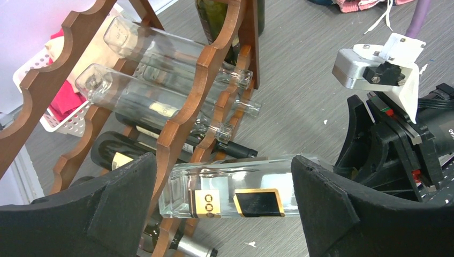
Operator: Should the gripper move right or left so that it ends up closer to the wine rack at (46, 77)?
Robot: left
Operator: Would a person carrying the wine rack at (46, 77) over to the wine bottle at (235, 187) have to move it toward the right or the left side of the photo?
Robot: right
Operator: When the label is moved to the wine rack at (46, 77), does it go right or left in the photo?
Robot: left
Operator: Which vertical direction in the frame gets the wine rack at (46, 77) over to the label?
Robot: down
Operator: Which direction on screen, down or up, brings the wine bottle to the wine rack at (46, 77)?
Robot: up
